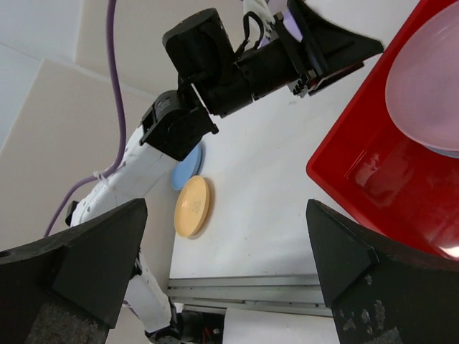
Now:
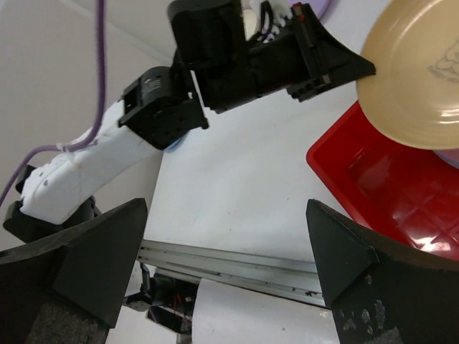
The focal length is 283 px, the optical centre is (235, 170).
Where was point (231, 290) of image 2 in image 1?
[256, 315]
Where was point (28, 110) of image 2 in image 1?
[58, 167]
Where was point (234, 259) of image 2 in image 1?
[256, 284]
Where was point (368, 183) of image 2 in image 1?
[371, 187]
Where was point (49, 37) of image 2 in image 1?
[73, 102]
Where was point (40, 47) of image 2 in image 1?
[66, 112]
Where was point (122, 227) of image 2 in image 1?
on the gripper
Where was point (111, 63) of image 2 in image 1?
[128, 117]
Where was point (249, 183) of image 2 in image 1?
[262, 207]
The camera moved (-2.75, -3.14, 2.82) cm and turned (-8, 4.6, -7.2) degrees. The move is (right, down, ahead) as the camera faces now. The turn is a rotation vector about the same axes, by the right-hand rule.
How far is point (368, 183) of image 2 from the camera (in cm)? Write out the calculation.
In image 1: (371, 187)
Lens distortion: small
Without the rotation = (371, 187) rotated by (8, -4.6, 7.2) degrees = (343, 163)
Disparity in x = 343 − 368 = -25 px
Pixels from centre = 343 − 235 = 108 px
Depth = (focal length × move right − pixels from centre × move ahead) / disparity = (283 × (-2.75) − 108 × 2.82) / (-25) = (-778.25 − 304.56) / (-25) = -1082.81 / (-25) = 43.3 cm
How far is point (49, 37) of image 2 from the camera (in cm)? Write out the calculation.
In image 1: (73, 102)
Lens distortion: small
Without the rotation = (73, 102) rotated by (8, -4.6, 7.2) degrees = (45, 30)
Disparity in y = 30 − 37 = -7 px, too small to triangulate
Depth by eye ≈ 84.9 cm
